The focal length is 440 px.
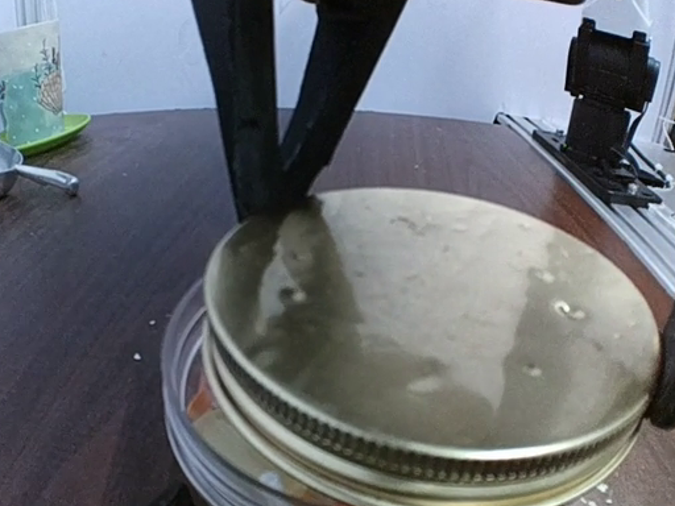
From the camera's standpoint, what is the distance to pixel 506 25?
52.3 cm

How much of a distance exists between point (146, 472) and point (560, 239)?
0.436 feet

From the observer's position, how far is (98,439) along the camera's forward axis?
0.413 feet

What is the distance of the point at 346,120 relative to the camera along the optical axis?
110 millimetres

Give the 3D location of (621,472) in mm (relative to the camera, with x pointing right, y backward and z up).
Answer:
(97, -117, -74)

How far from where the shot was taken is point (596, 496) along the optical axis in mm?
111

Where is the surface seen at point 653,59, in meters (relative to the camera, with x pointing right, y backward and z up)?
(0.295, -0.321, 0.189)

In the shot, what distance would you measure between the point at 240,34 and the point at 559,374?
0.254 feet

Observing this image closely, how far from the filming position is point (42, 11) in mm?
514

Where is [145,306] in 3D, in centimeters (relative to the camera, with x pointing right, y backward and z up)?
(-8.8, -19.0, -2.4)

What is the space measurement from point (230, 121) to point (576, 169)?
38.6cm

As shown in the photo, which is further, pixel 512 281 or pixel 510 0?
pixel 510 0

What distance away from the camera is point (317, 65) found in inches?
4.28

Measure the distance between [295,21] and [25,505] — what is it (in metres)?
0.582

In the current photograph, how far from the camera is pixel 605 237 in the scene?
270 millimetres

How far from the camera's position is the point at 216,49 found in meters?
0.078

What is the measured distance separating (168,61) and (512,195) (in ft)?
1.675

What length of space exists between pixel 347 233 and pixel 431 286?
0.023 m

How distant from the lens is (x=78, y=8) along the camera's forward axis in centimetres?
52.5

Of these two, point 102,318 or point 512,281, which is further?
point 102,318

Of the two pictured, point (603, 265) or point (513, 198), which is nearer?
point (603, 265)

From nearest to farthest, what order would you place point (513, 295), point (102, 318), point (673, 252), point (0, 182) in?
point (513, 295) → point (102, 318) → point (673, 252) → point (0, 182)

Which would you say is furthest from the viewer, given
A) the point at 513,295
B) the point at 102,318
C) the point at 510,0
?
the point at 510,0
